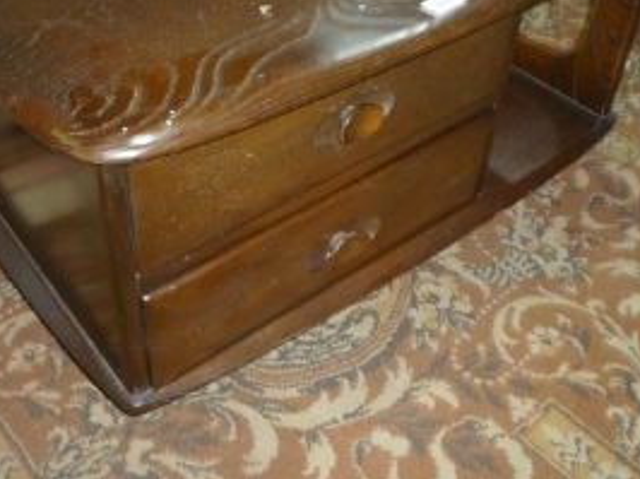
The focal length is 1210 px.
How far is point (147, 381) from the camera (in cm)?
124.7
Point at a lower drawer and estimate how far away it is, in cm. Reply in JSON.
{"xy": [311, 249], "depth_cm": 129.9}
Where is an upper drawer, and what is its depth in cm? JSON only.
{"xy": [309, 152], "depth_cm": 120.4}
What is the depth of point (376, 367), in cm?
142.2
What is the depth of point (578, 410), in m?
1.38
